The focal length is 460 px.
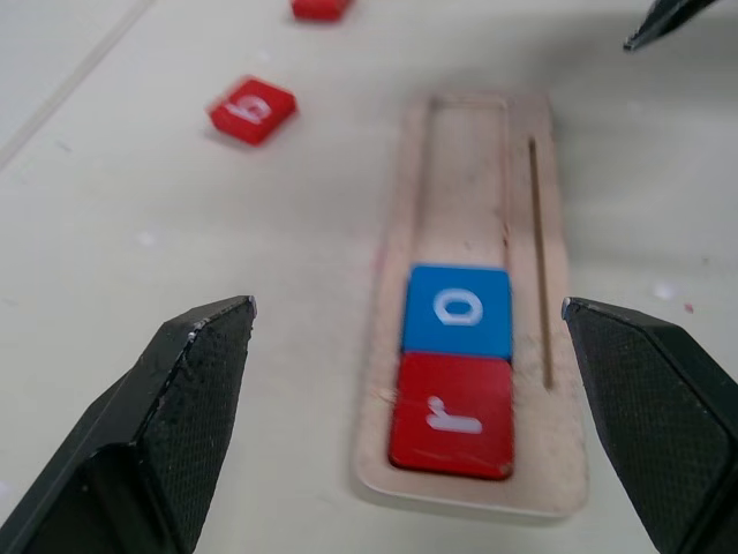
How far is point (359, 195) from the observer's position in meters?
0.167

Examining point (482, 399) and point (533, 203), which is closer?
point (482, 399)

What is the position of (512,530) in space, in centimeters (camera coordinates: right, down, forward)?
(3.4, 6.0, 10.6)

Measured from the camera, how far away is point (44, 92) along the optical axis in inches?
8.63

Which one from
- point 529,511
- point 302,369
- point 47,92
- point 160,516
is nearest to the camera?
point 160,516

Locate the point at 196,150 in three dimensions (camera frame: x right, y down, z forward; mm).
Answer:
(-72, -55, 188)

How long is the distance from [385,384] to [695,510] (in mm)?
77

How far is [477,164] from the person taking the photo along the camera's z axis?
17.1 cm

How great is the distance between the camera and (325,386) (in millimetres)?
128

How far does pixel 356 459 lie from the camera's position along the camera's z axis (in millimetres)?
116

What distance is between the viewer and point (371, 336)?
0.445ft

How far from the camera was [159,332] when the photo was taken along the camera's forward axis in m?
0.075

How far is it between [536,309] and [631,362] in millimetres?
60

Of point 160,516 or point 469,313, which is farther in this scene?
point 469,313

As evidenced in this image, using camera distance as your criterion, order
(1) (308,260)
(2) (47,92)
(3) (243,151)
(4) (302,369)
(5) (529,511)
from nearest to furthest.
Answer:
(5) (529,511), (4) (302,369), (1) (308,260), (3) (243,151), (2) (47,92)

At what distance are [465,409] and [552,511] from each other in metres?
0.031

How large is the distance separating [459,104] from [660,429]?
0.516ft

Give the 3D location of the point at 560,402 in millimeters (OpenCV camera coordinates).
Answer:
(52, 33, 121)

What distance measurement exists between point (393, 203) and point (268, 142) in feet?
0.211

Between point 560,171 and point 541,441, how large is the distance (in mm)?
102

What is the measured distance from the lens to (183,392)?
6.7 cm

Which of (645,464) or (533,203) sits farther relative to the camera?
(533,203)

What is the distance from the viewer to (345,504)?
11.1cm
